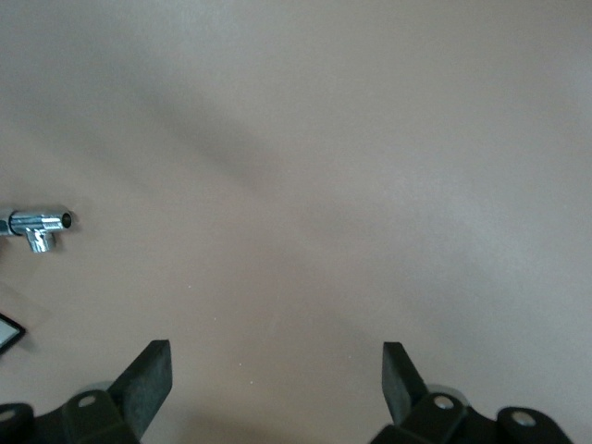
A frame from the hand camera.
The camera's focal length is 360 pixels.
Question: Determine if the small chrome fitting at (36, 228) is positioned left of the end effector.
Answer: Yes.

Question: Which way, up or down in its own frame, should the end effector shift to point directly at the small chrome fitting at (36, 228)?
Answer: Up.

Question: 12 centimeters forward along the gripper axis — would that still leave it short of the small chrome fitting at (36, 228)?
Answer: Yes.

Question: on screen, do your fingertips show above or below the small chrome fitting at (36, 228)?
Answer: Below.

